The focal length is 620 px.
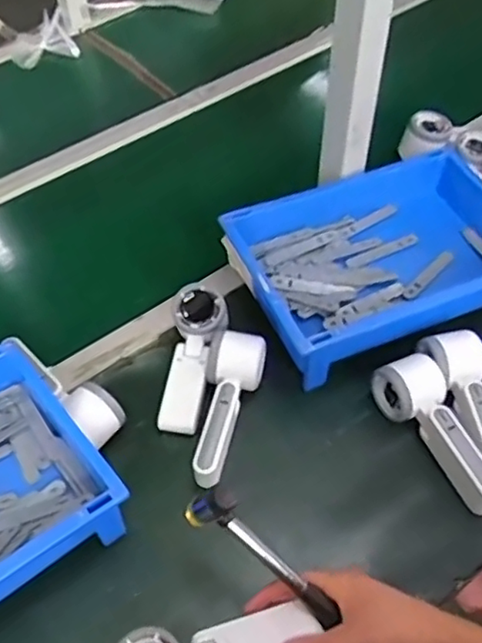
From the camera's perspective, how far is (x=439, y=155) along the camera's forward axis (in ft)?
2.633

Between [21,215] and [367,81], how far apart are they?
2.181 ft

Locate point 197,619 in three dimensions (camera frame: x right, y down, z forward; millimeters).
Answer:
(-39, 264, 517)

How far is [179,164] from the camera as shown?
1.111 meters

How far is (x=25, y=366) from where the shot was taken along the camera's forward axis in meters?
0.579

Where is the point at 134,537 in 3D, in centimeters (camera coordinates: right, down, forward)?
(-10.0, 20.3, 55.5)

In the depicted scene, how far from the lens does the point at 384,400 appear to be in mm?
642

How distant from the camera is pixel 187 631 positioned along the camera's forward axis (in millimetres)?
512

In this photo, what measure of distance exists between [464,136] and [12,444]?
72.0 centimetres

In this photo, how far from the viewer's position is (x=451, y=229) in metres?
0.796

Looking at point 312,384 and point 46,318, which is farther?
point 46,318

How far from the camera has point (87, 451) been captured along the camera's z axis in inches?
20.73

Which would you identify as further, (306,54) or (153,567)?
(306,54)

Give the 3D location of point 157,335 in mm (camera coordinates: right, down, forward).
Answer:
(-98, 18, 719)

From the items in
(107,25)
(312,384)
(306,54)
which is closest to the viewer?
(312,384)

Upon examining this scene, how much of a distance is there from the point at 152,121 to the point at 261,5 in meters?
0.949

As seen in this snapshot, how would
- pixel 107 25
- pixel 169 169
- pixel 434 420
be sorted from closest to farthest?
pixel 434 420, pixel 169 169, pixel 107 25

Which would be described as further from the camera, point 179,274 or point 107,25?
point 107,25

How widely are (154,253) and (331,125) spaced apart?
0.501m

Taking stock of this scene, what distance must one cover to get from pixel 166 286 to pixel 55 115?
370mm

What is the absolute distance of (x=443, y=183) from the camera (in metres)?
0.799

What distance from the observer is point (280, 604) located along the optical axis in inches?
18.91

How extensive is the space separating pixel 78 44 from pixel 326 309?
821 mm
